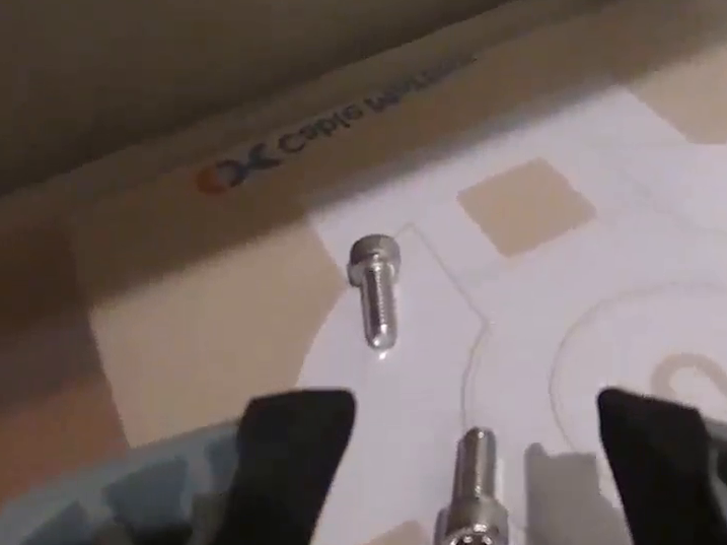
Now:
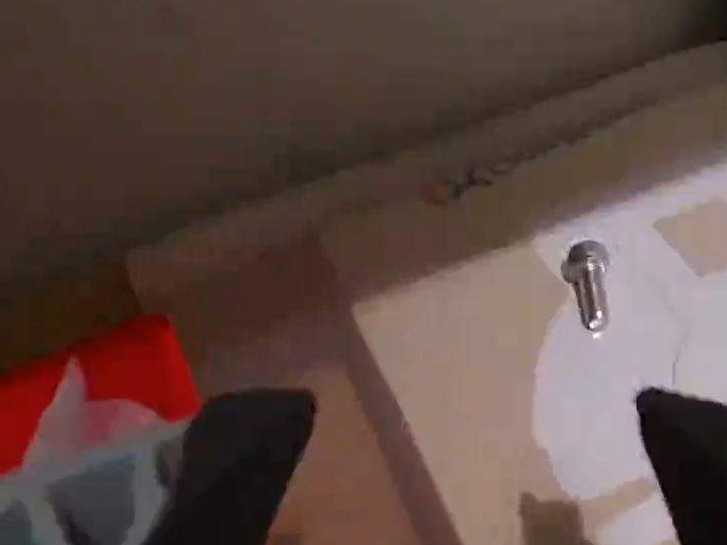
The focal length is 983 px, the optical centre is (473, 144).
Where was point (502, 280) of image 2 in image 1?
[269, 273]
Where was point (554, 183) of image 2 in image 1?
[346, 153]
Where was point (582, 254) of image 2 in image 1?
[370, 250]
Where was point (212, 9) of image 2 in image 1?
out of view
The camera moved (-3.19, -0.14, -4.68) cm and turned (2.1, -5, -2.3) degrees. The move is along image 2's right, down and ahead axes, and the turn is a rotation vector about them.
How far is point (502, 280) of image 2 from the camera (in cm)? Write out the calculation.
Match in image 1: (269, 273)
Lens distortion: small
Without the rotation = (269, 273) rotated by (-2.1, 5, 2.3) degrees = (351, 301)
Parallax in x = 351 - 502 = -151 px
Pixels from centre = 351 - 473 = -122 px
Depth = (focal length * move right - pixels from centre * move ahead) / parallax = (983 * (-3.19) - (-122) * (-4.68)) / (-151) = (-3135.77 - 570.96) / (-151) = -3706.73 / (-151) = 24.5 cm
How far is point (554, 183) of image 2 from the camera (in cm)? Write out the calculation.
Match in image 1: (346, 153)
Lens distortion: small
Without the rotation = (346, 153) rotated by (-2.1, 5, 2.3) degrees = (431, 186)
Parallax in x = 431 - 554 = -123 px
Pixels from centre = 431 - 473 = -42 px
Depth = (focal length * move right - pixels from centre * move ahead) / parallax = (983 * (-3.19) - (-42) * (-4.68)) / (-123) = (-3135.77 - 196.56) / (-123) = -3332.33 / (-123) = 27.1 cm
